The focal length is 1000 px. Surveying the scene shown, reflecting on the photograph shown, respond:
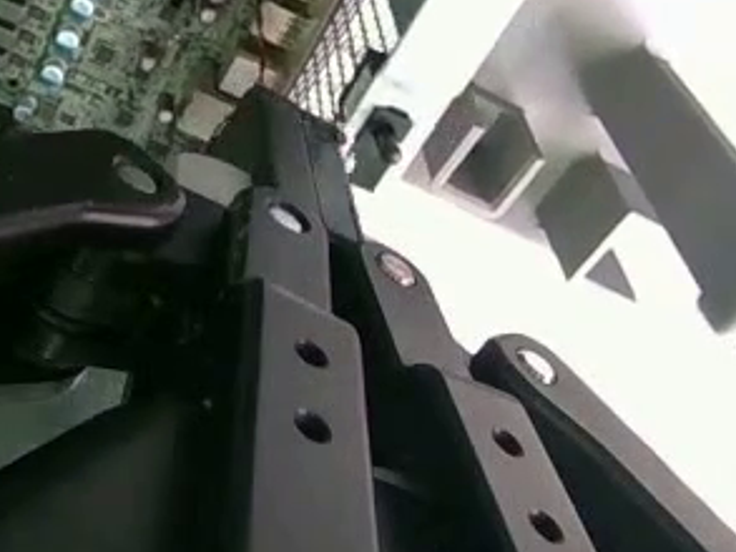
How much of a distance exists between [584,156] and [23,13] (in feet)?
0.732

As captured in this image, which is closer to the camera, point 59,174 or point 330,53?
point 59,174

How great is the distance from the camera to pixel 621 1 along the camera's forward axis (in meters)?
0.370

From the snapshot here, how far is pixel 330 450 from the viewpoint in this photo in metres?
0.083

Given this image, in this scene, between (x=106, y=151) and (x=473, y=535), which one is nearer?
(x=473, y=535)

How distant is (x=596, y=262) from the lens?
422 millimetres

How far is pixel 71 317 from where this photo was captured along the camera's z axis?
0.104 meters

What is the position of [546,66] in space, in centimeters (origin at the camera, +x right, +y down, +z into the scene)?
(6.6, -7.9, 38.3)

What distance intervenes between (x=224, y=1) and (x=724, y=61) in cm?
18.9

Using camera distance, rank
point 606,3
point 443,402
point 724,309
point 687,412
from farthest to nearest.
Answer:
point 687,412, point 606,3, point 724,309, point 443,402

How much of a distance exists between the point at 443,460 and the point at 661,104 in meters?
0.293

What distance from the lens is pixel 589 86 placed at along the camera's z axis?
39.0 centimetres

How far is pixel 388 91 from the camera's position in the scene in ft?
0.659

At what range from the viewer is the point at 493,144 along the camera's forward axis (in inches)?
15.03

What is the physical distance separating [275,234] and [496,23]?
3.82 inches

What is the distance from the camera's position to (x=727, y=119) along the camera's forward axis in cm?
40.3

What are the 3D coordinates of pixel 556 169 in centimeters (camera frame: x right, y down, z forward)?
(7.4, -4.3, 41.2)

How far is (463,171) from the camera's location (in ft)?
1.240

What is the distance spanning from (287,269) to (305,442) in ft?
0.104

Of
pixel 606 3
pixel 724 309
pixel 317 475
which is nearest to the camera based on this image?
pixel 317 475

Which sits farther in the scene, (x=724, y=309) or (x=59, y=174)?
(x=724, y=309)

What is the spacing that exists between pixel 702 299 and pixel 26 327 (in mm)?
229

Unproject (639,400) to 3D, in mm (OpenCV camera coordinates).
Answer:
(125, 57, 495)
